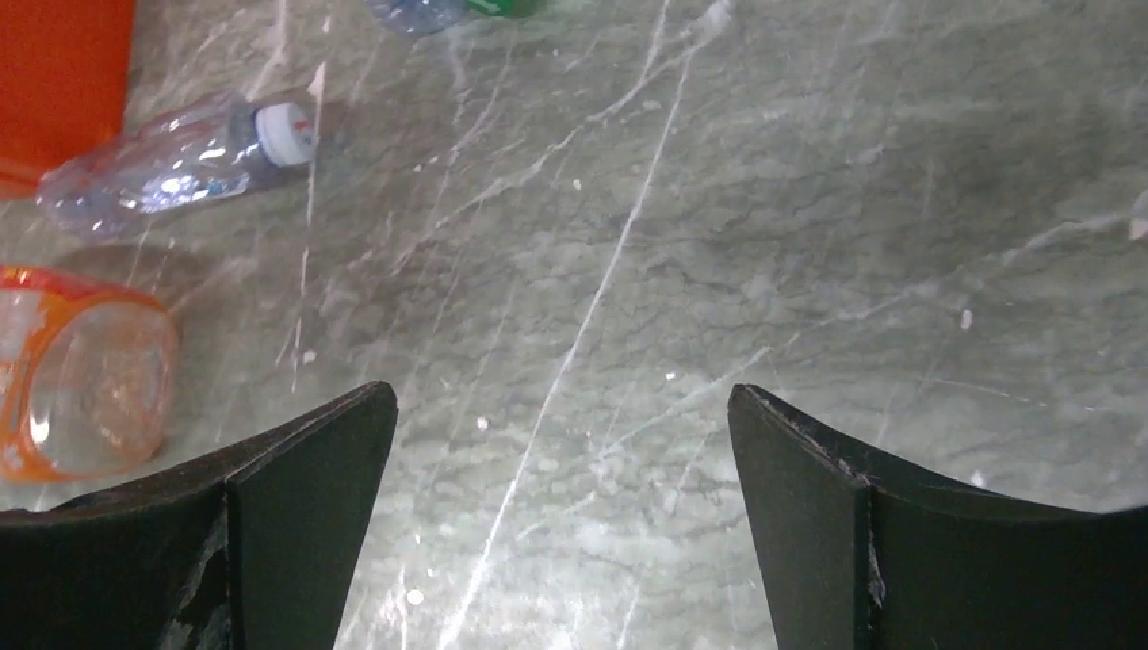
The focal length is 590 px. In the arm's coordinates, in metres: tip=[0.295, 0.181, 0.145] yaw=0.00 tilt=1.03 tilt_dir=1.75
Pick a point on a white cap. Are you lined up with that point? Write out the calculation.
White cap: at (284, 132)
Where the gripper would land if it went straight down: (657, 399)
Error right in the picture ≈ -0.189 m
Error up in the picture ≈ 0.140 m
Picture right, in the arm's axes = (cos(yaw), sin(yaw)) = (cos(0.00), sin(0.00)) = (1.000, 0.000)
Picture up, in the arm's axes = (-sin(yaw), cos(yaw)) = (0.000, 1.000)
Move = error right * picture right + error up * picture up = -0.189 * (1.000, 0.000) + 0.140 * (0.000, 1.000) = (-0.189, 0.140) m
Target = tip + move = (0.295, 0.181) + (-0.189, 0.140) = (0.106, 0.321) m
Distance to move = sqrt((-0.189)^2 + 0.140^2) = 0.235 m
Lined up (within 0.02 m)? 0.235 >= 0.02, so no
